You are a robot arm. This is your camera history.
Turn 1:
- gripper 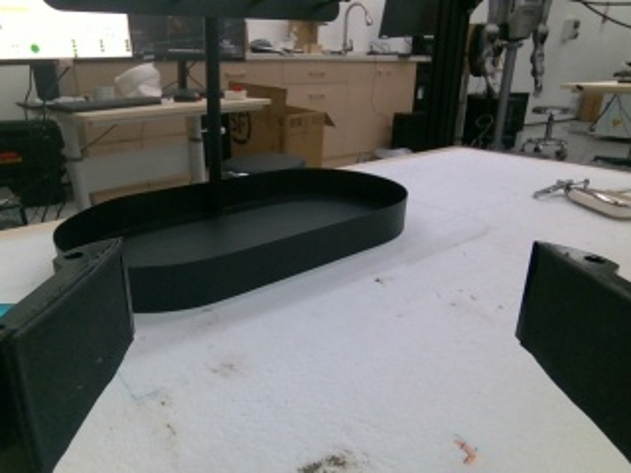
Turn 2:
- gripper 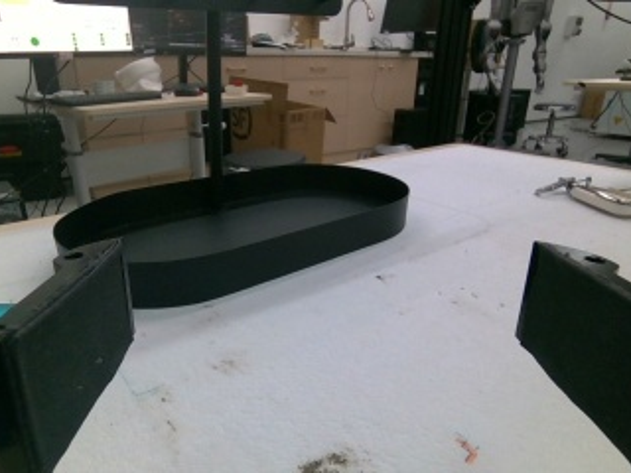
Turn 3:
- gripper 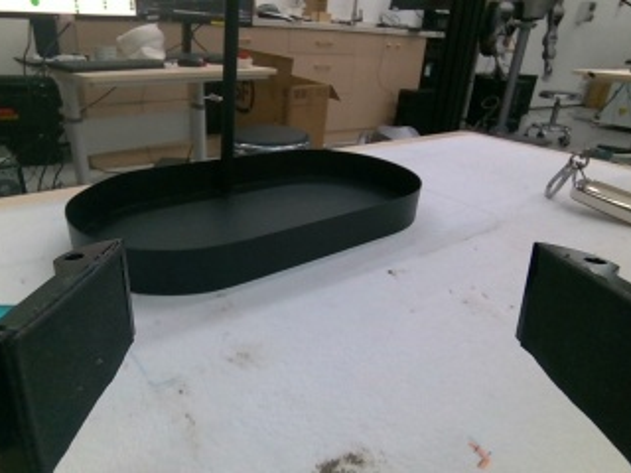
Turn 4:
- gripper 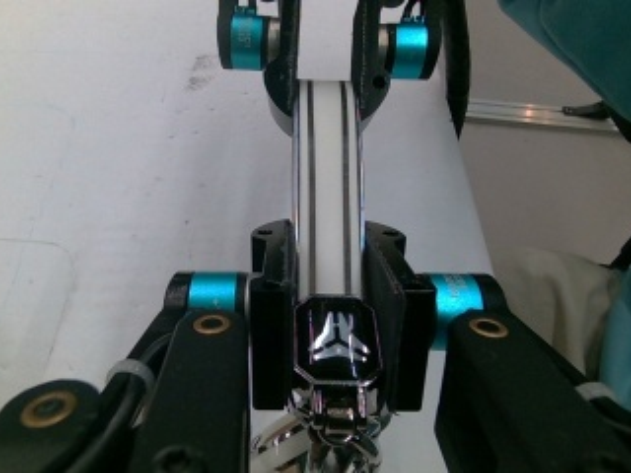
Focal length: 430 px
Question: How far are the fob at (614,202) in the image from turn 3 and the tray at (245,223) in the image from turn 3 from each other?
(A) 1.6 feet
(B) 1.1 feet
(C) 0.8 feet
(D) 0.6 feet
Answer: (B)

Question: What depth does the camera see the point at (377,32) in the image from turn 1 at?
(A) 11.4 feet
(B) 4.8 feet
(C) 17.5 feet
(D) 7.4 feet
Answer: (A)

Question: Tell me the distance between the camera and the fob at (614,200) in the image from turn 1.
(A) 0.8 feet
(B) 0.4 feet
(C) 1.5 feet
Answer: (C)

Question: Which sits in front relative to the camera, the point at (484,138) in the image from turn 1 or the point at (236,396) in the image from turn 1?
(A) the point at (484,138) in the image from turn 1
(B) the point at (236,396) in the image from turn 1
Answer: (B)

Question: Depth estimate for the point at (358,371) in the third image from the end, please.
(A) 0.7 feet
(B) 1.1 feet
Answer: (A)

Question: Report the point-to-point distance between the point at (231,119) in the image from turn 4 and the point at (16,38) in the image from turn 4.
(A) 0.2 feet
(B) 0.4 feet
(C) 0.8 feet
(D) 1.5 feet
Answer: (C)

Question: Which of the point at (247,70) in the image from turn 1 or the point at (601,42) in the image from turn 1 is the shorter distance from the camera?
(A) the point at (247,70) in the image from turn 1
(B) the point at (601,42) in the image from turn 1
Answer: (A)

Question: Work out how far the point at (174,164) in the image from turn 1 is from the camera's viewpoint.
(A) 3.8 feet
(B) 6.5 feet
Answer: (B)

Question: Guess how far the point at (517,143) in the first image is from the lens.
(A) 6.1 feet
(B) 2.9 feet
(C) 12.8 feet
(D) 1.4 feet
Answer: (C)

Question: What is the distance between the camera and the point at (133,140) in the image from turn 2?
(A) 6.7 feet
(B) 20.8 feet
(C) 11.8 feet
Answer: (A)

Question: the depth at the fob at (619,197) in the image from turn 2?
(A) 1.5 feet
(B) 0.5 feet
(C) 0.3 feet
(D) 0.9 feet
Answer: (A)

